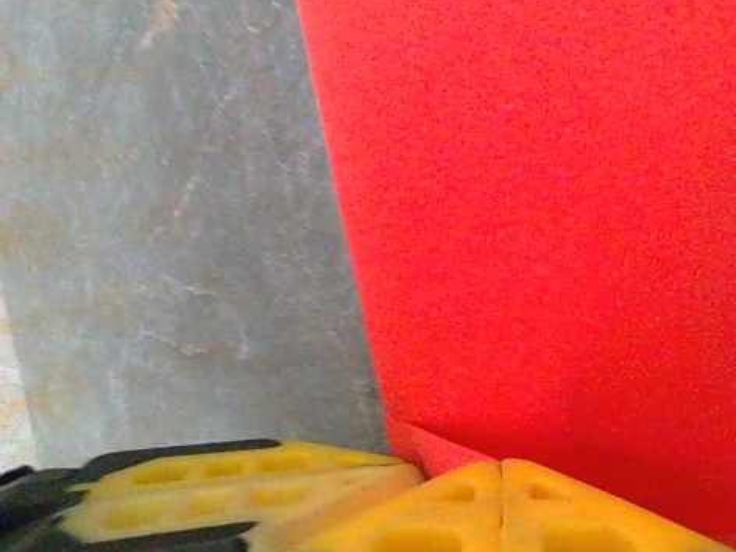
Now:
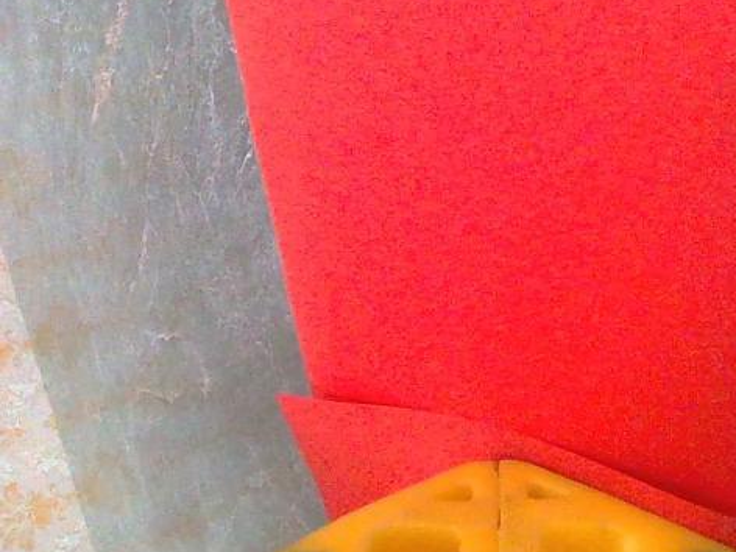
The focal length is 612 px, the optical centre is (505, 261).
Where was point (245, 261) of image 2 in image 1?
[333, 249]
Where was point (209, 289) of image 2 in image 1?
[273, 262]
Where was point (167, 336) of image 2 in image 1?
[198, 291]
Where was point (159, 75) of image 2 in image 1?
[255, 28]
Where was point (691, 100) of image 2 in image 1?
moved
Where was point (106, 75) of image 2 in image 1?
[174, 6]
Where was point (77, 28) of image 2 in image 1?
out of view
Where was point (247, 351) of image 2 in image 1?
[311, 336]
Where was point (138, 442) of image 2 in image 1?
[128, 380]
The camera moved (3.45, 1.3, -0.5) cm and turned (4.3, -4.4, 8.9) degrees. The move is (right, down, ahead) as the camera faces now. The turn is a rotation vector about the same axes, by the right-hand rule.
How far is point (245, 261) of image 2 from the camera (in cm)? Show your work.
In image 1: (333, 249)
Lens distortion: small
Corrected for the turn = (333, 249) rotated by (-4.3, 4.4, -8.9) degrees = (386, 317)
Shift in x = 386 − 245 = 141 px
Pixels from centre = 386 − 505 = -119 px
Depth = (focal length × move right − pixels from centre × move ahead) ÷ shift = (612 × 3.45 − (-119) × (-0.5)) ÷ 141 = (2111.4 − 59.5) ÷ 141 = 2051.9 ÷ 141 = 14.6 cm
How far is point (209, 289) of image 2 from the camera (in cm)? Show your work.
In image 1: (273, 262)
Lens distortion: small
Corrected for the turn = (273, 262) rotated by (-4.3, 4.4, -8.9) degrees = (331, 339)
Shift in x = 331 − 209 = 122 px
Pixels from centre = 331 − 505 = -174 px
Depth = (focal length × move right − pixels from centre × move ahead) ÷ shift = (612 × 3.45 − (-174) × (-0.5)) ÷ 122 = (2111.4 − 87) ÷ 122 = 2024.4 ÷ 122 = 16.6 cm
